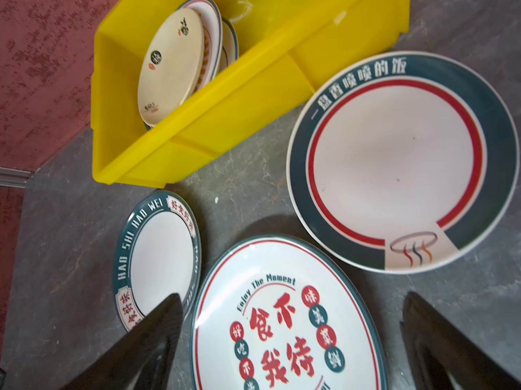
tool tip to the cream plate at pixel (173, 60), in tool frame
0.167 meters to the left, 0.078 meters up, 0.303 meters forward
